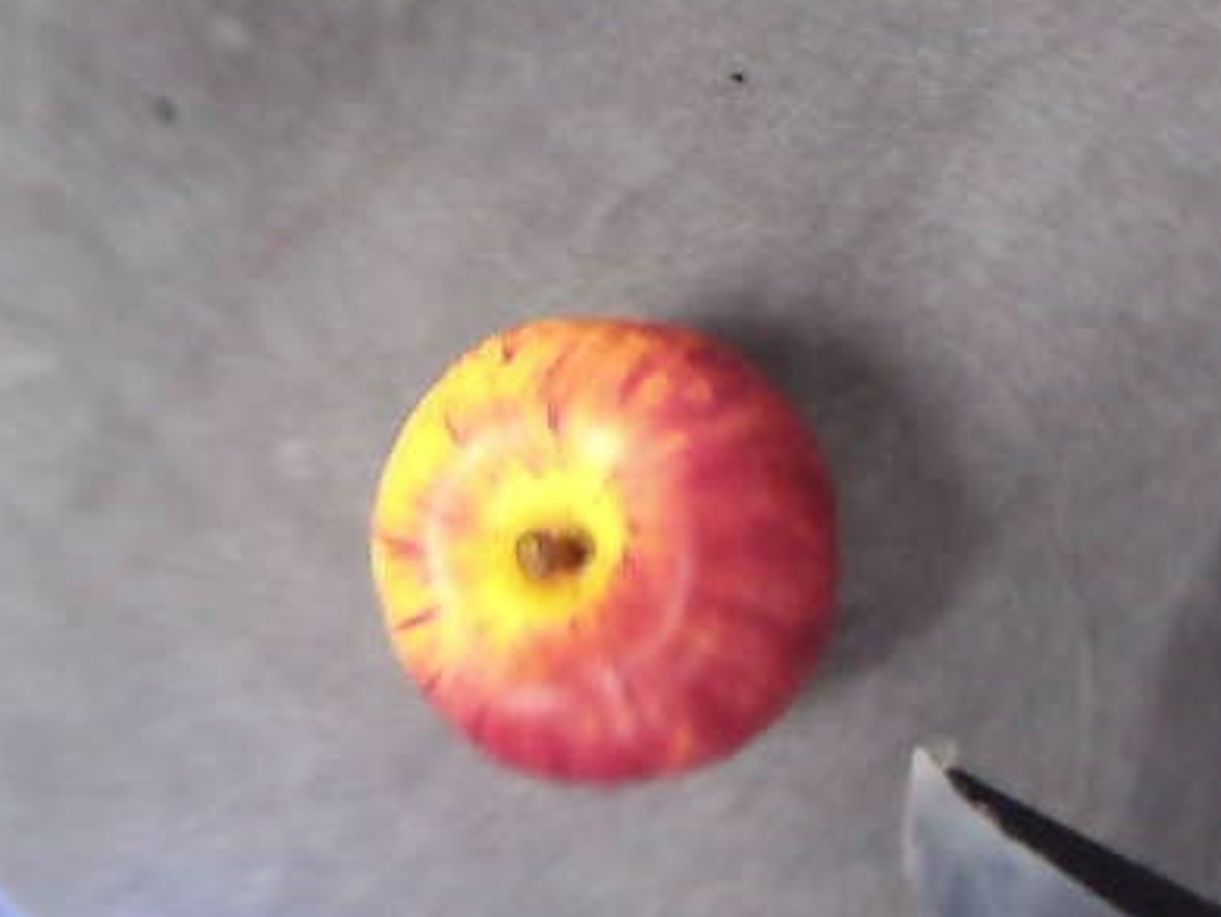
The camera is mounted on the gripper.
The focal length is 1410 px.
At what distance from the camera does the apple appear?
I'd say 7.9 inches.
How wide do my fingers need to spread to hold the apple?
I'd estimate 2.7 inches.
